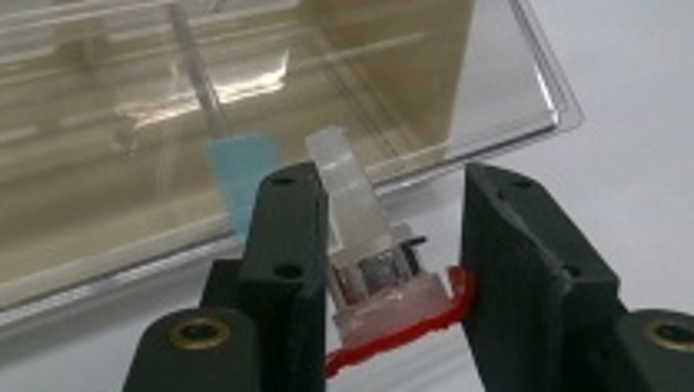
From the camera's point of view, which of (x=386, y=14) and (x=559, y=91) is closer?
(x=559, y=91)

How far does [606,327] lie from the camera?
8.1cm

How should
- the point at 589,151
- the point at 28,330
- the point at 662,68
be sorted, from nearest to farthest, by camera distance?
the point at 28,330 → the point at 589,151 → the point at 662,68

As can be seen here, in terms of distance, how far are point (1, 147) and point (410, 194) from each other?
0.583 ft

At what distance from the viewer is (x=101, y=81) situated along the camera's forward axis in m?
0.329

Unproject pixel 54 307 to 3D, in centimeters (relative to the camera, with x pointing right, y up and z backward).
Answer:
(-8.0, -3.1, -19.5)

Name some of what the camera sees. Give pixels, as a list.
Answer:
- small blue label (240,177)

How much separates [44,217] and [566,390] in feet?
0.817

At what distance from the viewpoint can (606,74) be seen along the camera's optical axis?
42.5 cm

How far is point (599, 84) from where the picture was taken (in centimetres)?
41.7

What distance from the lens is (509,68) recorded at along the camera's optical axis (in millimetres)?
276

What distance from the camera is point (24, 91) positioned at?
1.041 feet

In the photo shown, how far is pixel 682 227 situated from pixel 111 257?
283 mm

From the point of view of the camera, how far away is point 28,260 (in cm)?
27.2

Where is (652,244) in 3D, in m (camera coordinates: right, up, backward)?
(0.148, -0.024, -0.348)

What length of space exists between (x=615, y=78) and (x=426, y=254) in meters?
0.191

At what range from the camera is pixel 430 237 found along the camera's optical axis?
1.052ft

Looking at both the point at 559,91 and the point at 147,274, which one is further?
the point at 559,91
